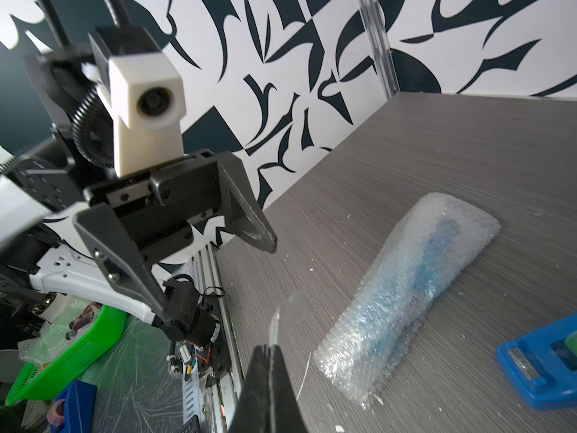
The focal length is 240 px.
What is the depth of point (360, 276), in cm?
42.3
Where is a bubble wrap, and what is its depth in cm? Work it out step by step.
Position in the image: (439, 236)
Endpoints: (332, 382), (466, 202)
Size in pixels = √((466 - 332)² + (382 - 202)²) = 224 px
Physical size ≈ 29.4 cm
Depth = focal length × physical size / size in pixels = 240 × 29.4 / 224 = 31.5 cm
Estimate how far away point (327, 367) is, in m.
0.30
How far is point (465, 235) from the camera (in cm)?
32.5
